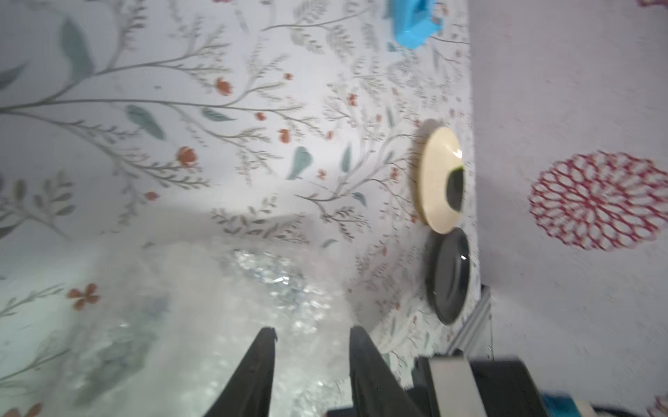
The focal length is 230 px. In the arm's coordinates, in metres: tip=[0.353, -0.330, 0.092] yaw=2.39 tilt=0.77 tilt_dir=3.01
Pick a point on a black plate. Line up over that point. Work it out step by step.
Black plate: at (450, 278)
Where the gripper would land: (239, 274)
Offset right in the picture: about 0.380 m
Offset up in the picture: about -0.089 m
Picture right, in the arm's axes = (cos(yaw), sin(yaw)) = (cos(2.39), sin(2.39)) = (-0.731, 0.683)
Picture up, in the arm's axes = (-sin(yaw), cos(yaw)) = (-0.683, -0.731)
Move = offset right * picture right + offset up * picture up = 0.380 * (-0.731, 0.683) + (-0.089) * (-0.683, -0.731) = (-0.217, 0.325) m
Target = tip + move = (0.353, -0.330) + (-0.217, 0.325) = (0.136, -0.005) m
Distance to move = sqrt((-0.217)^2 + 0.325^2) = 0.391 m
Lined up to begin with (within 0.02 m)? 0.391 >= 0.02, so no
